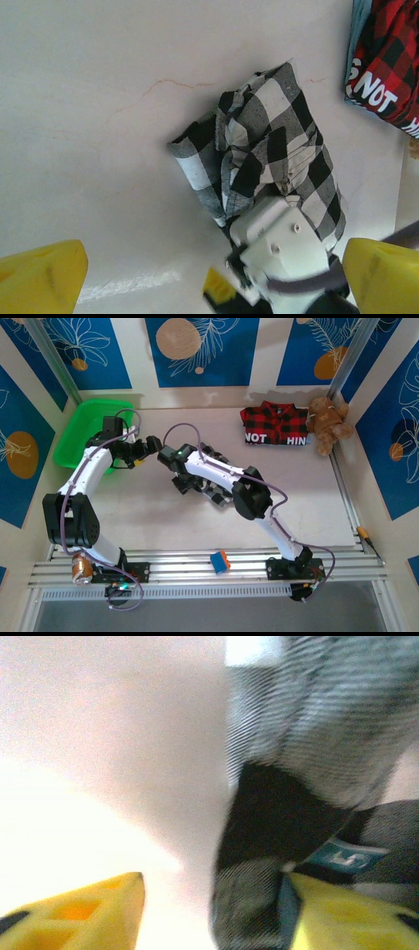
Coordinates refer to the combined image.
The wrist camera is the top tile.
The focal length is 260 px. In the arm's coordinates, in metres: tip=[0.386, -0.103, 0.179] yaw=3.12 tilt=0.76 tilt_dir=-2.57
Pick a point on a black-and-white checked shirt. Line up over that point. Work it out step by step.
Black-and-white checked shirt: at (261, 150)
Spot straight below the gripper: (99, 190)
Error right in the picture ≈ 0.132 m
Error up in the picture ≈ 0.032 m
Picture right, in the arm's axes = (cos(yaw), sin(yaw)) = (cos(3.12), sin(3.12)) = (-1.000, 0.022)
Picture up, in the arm's axes = (-sin(yaw), cos(yaw)) = (-0.022, -1.000)
Move = error right · picture right + error up · picture up = 0.132 · (-1.000, 0.022) + 0.032 · (-0.022, -1.000) = (-0.133, -0.029) m
Target = tip + move = (0.386, -0.103) + (-0.133, -0.029) = (0.253, -0.132) m
Distance to move = √((-0.133)² + (-0.029)²) = 0.136 m
Lined up to begin with (within 0.02 m)? 0.136 ≥ 0.02, so no
